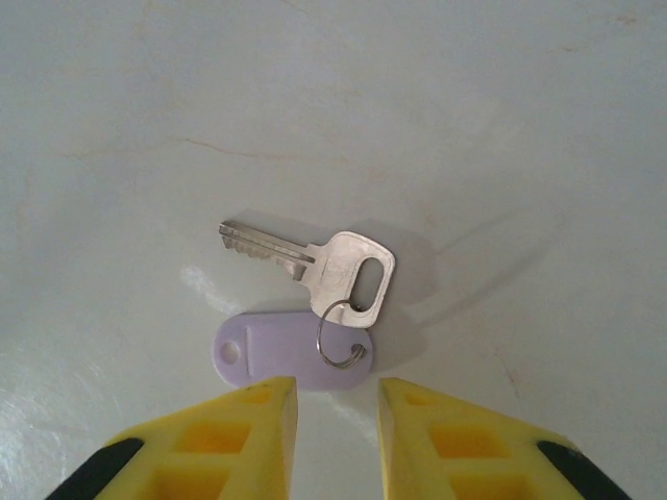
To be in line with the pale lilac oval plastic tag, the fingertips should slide 16 millimetres to the left.
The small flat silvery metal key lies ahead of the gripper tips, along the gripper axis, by 34 millimetres.
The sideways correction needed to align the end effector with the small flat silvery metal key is 7 millimetres to the left.
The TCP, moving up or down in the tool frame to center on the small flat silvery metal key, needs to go 18 millimetres up.
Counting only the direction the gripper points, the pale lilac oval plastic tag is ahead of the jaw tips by 25 millimetres.
